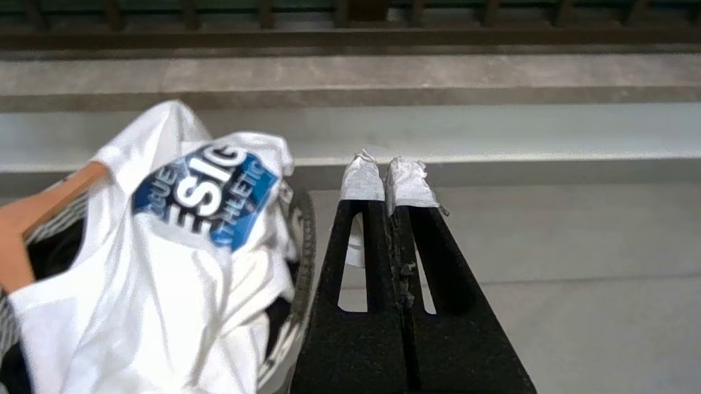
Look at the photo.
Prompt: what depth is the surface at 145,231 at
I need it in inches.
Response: I'd estimate 16.1in.

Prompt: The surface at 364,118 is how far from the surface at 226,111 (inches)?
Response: Straight line: 10.1in.

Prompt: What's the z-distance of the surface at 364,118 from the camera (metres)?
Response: Its depth is about 0.875m.

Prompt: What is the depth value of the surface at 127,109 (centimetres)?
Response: Around 79.3cm.

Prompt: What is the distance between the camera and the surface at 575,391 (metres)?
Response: Roughly 0.740m.

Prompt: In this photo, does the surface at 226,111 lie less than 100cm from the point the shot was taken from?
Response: Yes.

